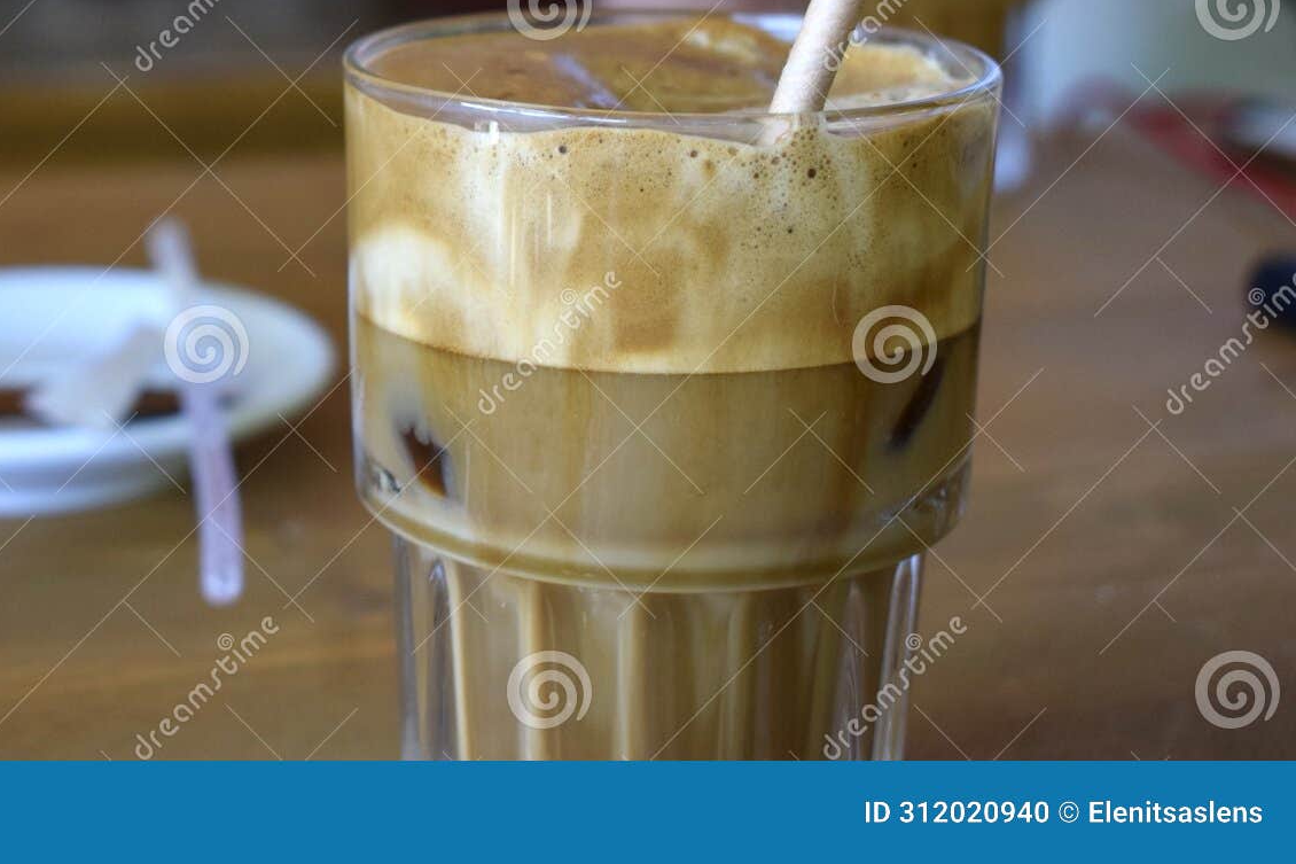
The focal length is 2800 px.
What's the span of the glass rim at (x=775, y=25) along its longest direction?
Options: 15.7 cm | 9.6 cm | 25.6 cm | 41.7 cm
9.6 cm
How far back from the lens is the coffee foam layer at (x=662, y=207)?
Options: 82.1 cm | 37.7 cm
37.7 cm
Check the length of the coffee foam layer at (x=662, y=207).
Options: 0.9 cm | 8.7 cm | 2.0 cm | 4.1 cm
8.7 cm
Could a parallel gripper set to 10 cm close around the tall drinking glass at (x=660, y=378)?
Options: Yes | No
Yes
